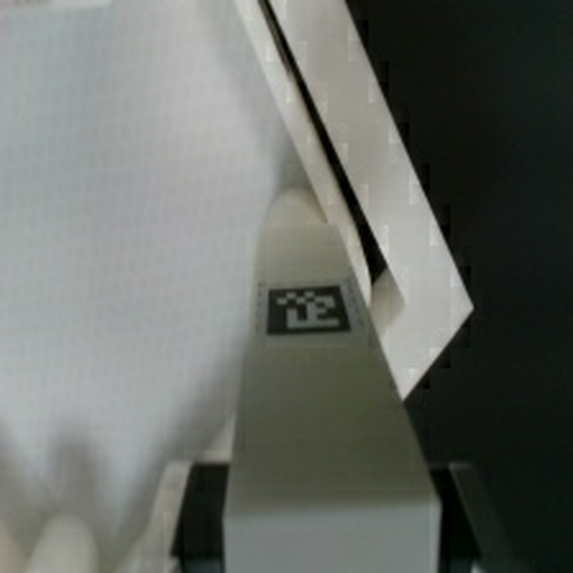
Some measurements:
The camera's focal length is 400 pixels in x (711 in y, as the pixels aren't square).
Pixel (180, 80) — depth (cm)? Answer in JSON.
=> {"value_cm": 17.1}
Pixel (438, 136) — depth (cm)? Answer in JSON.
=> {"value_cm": 17.6}
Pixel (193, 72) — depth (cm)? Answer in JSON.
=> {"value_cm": 17.1}
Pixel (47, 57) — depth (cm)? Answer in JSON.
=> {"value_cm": 17.1}
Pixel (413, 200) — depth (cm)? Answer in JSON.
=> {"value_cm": 15.4}
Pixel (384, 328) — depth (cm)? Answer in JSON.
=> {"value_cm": 16.6}
